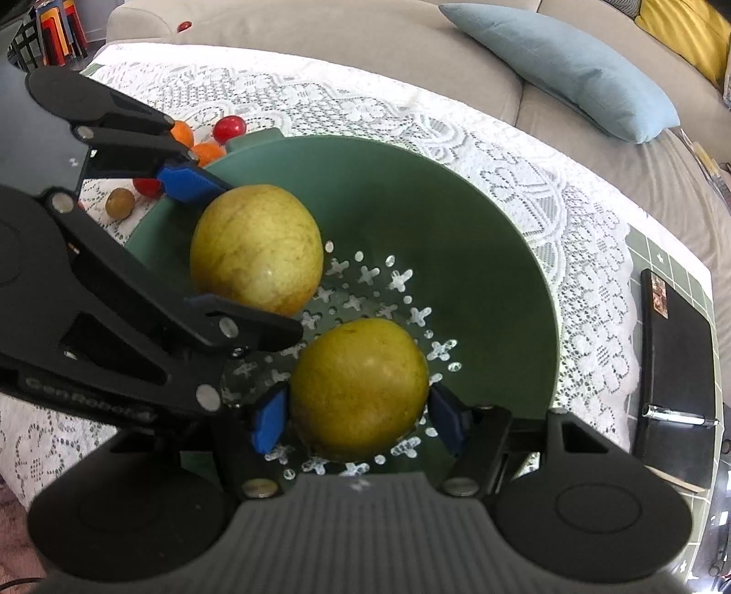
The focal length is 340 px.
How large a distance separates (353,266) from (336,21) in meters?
0.565

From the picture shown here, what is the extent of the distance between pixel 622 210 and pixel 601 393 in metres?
0.262

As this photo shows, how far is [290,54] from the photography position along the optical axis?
1.341 feet

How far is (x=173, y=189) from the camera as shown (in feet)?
0.435

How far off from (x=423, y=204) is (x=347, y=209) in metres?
0.047

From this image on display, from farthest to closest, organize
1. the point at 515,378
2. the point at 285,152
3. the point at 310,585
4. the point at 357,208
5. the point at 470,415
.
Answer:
the point at 357,208 > the point at 285,152 > the point at 515,378 > the point at 470,415 > the point at 310,585

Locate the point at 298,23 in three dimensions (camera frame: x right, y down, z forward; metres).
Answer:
(-0.117, -0.531, 0.467)

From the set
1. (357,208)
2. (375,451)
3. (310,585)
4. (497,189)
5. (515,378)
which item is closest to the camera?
(310,585)

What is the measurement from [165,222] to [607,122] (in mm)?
591

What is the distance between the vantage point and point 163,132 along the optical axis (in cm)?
12.8

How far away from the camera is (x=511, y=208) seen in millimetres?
286

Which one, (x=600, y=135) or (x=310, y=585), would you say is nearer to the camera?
(x=310, y=585)

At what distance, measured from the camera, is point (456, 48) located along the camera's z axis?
46.6 cm

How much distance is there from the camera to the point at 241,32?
1.489ft

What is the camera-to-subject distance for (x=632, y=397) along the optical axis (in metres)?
0.212

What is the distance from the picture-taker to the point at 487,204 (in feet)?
0.534

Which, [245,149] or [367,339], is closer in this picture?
[367,339]

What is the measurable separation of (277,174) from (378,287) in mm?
98

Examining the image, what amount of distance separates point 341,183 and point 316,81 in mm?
269

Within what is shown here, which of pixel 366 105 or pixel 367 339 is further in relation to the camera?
pixel 366 105

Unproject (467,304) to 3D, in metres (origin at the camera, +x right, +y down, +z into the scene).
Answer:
(0.060, -0.002, 0.189)

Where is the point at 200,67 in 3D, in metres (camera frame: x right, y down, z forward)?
(-0.234, -0.349, 0.367)

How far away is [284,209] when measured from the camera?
5.11 inches
